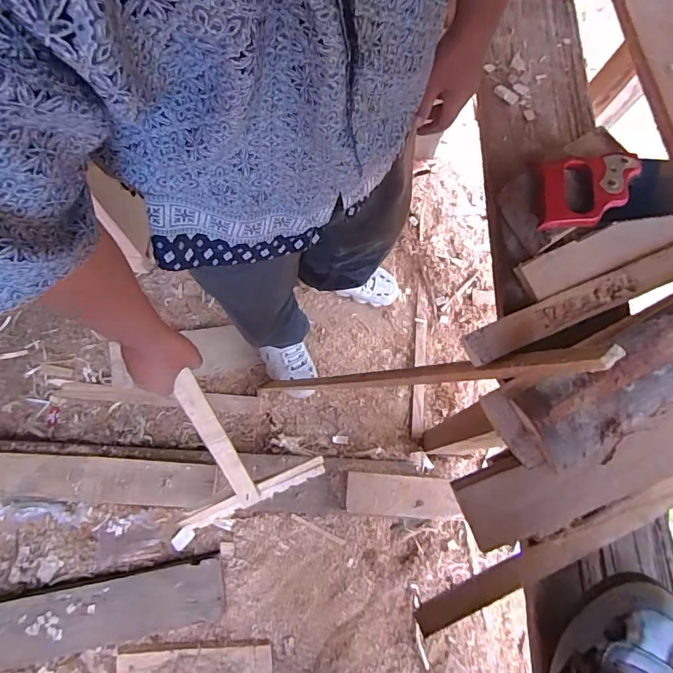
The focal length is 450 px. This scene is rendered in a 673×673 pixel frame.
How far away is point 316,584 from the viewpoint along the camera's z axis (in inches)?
44.70

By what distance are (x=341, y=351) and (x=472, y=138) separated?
800 millimetres

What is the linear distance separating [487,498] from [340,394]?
0.758m

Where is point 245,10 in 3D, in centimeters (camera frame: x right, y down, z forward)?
(-4.2, -15.0, 19.3)

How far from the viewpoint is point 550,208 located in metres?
0.524

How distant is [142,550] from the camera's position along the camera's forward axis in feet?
3.495

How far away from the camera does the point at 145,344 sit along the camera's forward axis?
517mm

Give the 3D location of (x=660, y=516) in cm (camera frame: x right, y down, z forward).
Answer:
(34.0, 18.7, 52.1)

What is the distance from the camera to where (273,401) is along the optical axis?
1201mm

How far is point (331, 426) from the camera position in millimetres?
1218

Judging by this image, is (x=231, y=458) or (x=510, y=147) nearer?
(x=510, y=147)

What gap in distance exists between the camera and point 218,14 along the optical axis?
0.188m

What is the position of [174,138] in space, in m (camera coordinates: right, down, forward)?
(-0.130, -0.157, 0.340)

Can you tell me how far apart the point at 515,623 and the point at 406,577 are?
38.6 centimetres

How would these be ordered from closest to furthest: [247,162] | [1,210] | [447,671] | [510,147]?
1. [1,210]
2. [247,162]
3. [510,147]
4. [447,671]

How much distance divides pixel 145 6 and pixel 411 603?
126.8 centimetres

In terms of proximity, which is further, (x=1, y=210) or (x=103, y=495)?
(x=103, y=495)

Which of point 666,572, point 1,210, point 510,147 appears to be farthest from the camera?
point 510,147

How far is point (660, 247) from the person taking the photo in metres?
0.577

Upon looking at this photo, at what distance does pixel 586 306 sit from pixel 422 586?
88.8 cm

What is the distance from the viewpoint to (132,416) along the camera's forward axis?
115.3 centimetres

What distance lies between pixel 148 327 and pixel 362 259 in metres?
0.579

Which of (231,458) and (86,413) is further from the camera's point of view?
(86,413)
